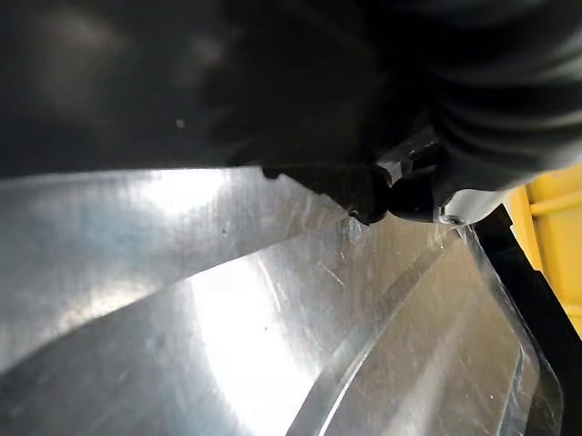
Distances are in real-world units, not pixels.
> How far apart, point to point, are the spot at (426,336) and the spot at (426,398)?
2.3 centimetres.
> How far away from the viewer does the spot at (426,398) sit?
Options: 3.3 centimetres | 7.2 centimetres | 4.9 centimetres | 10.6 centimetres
10.6 centimetres
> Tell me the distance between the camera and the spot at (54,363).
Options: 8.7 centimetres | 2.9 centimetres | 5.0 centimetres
5.0 centimetres
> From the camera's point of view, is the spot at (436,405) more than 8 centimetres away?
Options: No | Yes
Yes
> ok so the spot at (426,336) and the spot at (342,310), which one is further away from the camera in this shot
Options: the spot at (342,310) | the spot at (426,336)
the spot at (426,336)
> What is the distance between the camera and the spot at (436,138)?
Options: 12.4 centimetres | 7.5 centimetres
7.5 centimetres
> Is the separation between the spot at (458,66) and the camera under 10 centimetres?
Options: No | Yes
Yes
